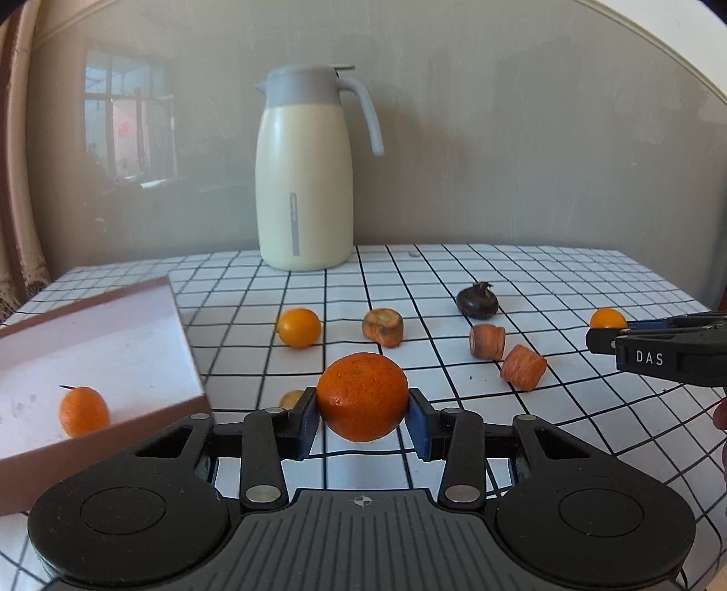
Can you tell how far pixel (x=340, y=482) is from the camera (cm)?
17.4 cm

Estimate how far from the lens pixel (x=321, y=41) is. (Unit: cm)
40.9 cm

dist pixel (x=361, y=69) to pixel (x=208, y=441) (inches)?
21.8 in

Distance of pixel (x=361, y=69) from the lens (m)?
0.438 m

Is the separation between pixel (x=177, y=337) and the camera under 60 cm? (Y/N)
Y

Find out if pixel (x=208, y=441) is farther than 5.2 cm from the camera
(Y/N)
Y

